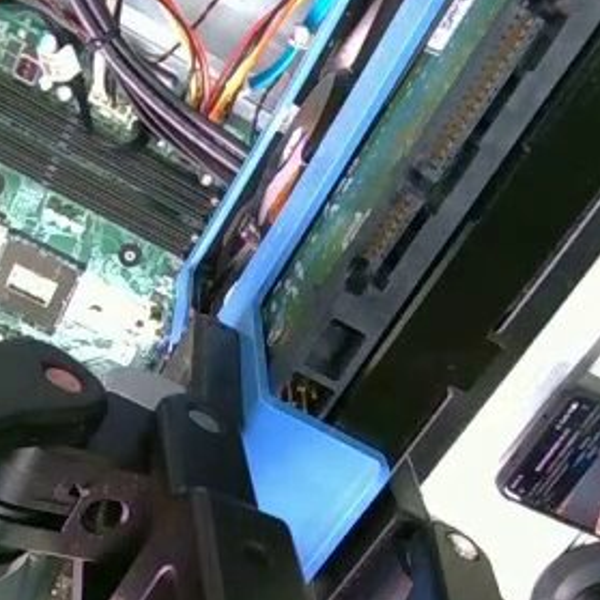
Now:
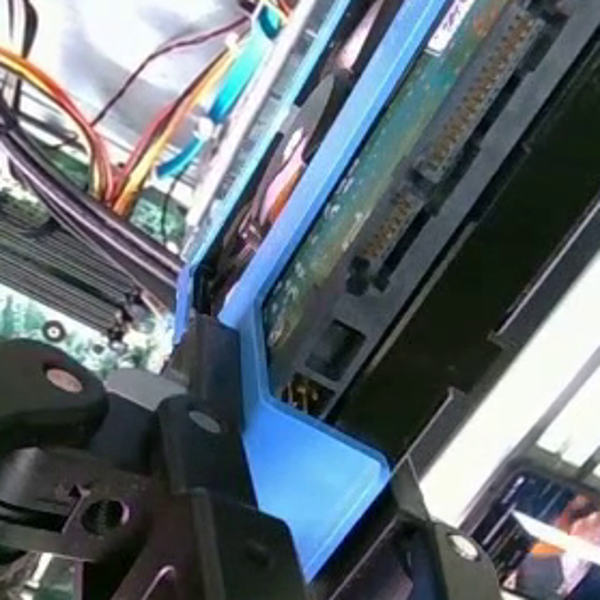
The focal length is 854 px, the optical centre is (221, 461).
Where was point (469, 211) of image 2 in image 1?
moved
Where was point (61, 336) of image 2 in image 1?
[136, 260]
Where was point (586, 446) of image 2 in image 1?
out of view
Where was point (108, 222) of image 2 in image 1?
[203, 129]
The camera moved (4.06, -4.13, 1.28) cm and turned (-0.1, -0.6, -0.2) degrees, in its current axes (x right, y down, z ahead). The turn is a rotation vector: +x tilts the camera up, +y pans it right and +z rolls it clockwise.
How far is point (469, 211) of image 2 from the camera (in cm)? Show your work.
In image 1: it moved, so can't triangulate
Estimated depth ≈ 12.2 cm
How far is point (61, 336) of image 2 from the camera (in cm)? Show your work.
In image 1: (136, 260)
Lens distortion: small
With the camera's turn undone = (136, 260) rotated by (0.1, 0.6, 0.2) degrees = (146, 258)
Parallax in x = 146 − 61 = 85 px
Pixels from centre = 146 − 221 = -75 px
Depth = (focal length × move right − pixels from centre × move ahead) / parallax = (854 × 4.06 − (-75) × 1.28) / 85 = (3467.24 − (-96)) / 85 = 3563.24 / 85 = 41.9 cm
